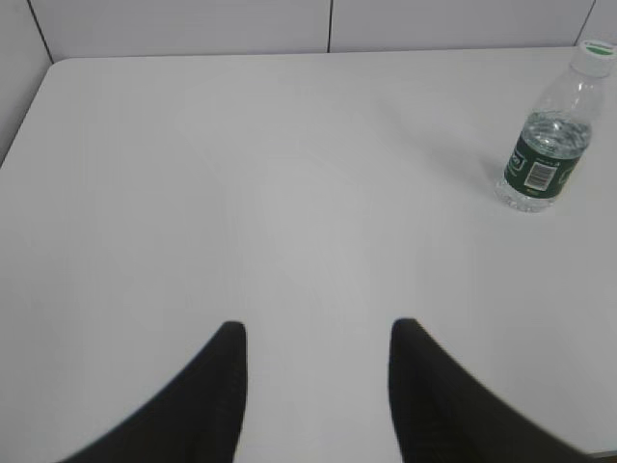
sideways move needed to align with the cap?
250 mm to the right
how far is the bottle off the gripper centerline, left or right?
226 mm to the right
From what the wrist cam shows, up or down to be dead-on the cap?
Up
How far forward until the jaws are level with the bottle?
Around 356 mm
